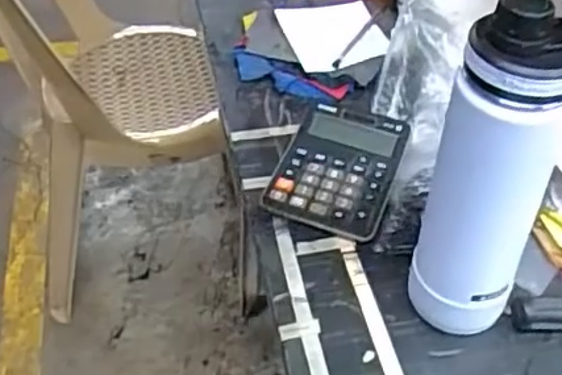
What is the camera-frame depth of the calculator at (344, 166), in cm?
67.3
